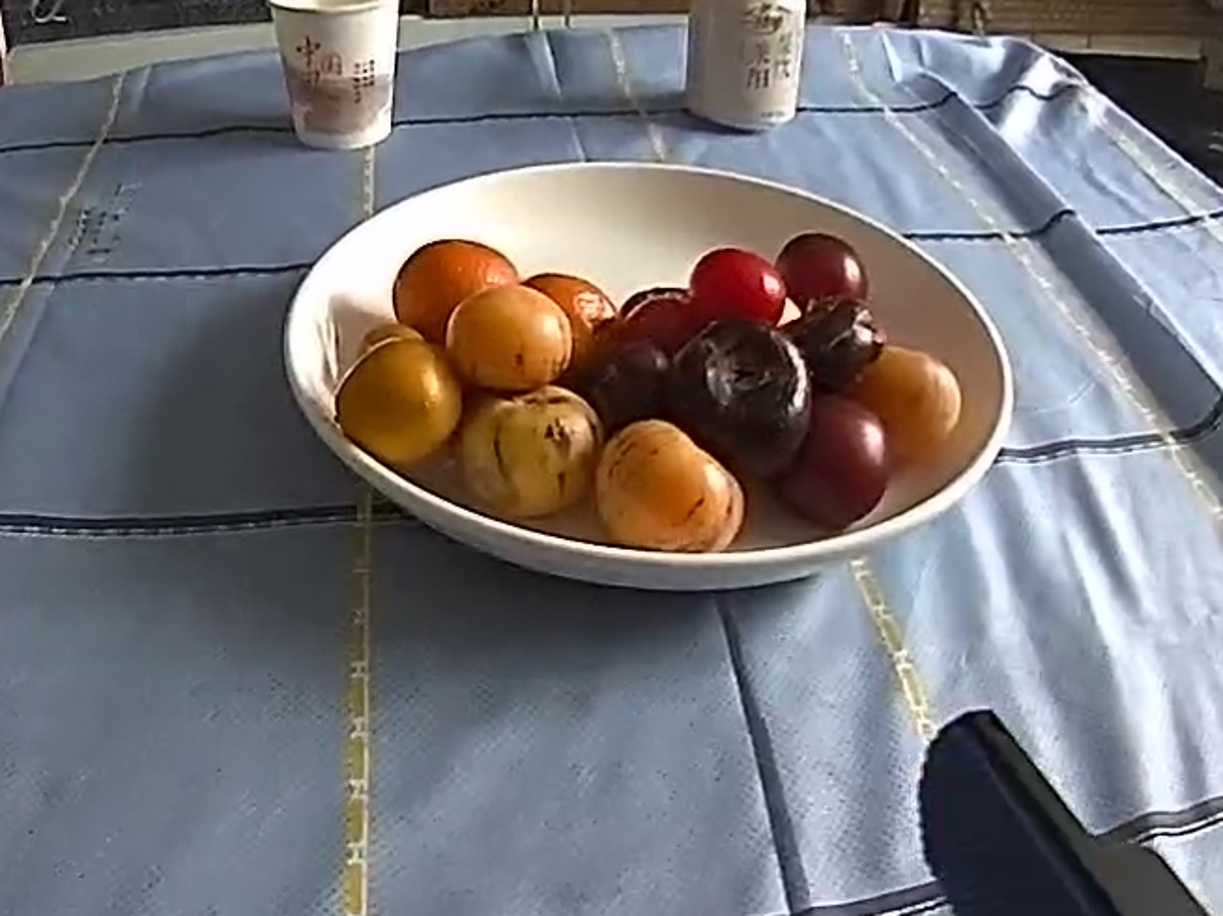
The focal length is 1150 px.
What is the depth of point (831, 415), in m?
0.33
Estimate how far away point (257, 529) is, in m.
0.36
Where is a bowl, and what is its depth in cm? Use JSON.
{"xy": [627, 225], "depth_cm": 48.1}
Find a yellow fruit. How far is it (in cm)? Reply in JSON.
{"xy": [397, 402], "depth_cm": 32.7}
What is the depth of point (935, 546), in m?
0.34
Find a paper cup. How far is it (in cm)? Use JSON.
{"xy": [335, 23], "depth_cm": 55.2}
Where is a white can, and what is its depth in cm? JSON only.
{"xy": [750, 15], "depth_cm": 57.1}
